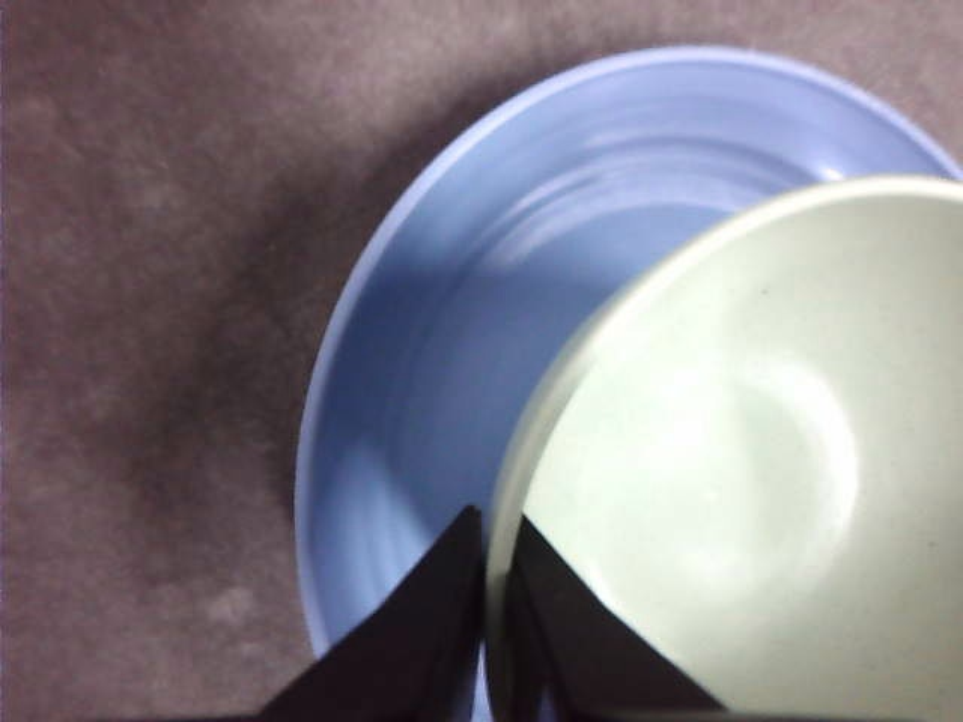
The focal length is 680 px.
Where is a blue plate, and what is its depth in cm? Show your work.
Location: (604, 166)
Edges: (299, 462), (820, 72)
Size in pixels = sqrt((820 - 299)^2 + (462 - 72)^2) = 651 px
Physical size ≈ 14.7 cm
Distance from the camera = focal length * physical size / size in pixels = 680 * 14.7 / 651 = 15.4 cm
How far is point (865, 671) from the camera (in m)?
0.151
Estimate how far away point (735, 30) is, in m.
0.188
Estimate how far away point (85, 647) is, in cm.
14.1
